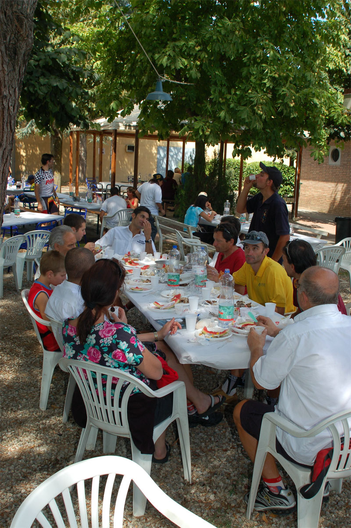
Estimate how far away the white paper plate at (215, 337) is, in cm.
285.7
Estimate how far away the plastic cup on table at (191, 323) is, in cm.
298.2
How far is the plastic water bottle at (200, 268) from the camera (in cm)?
404.7
